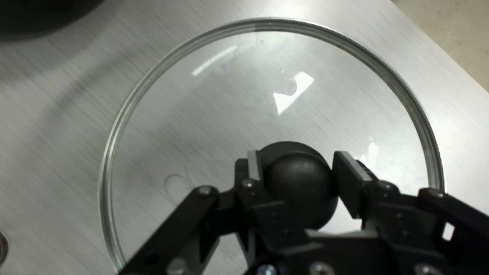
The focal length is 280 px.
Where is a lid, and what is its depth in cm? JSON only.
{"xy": [269, 81], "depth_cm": 33.7}
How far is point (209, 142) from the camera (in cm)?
31.9
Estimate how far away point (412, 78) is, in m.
0.362
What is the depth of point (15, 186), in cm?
28.5
